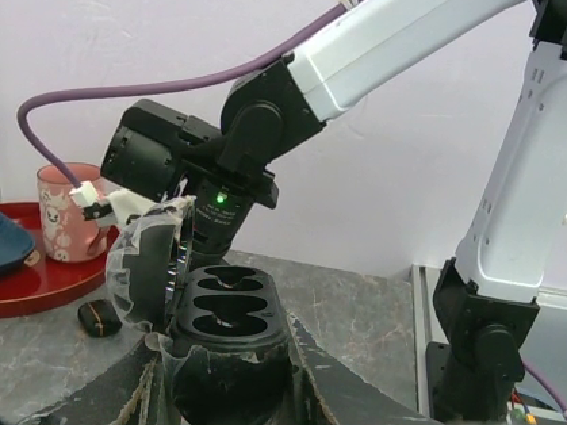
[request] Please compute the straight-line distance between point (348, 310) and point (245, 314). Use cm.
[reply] Straight line: 56.4 centimeters.
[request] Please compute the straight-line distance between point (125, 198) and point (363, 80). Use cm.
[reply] Straight line: 23.4 centimeters.
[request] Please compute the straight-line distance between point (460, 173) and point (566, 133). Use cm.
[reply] Straight line: 36.7 centimeters.
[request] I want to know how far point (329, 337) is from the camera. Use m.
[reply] Maybe 0.619 meters.
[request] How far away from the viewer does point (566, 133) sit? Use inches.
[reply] The camera is 15.4 inches from point (566, 133).
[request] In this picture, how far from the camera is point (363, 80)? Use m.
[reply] 0.374 meters from the camera.
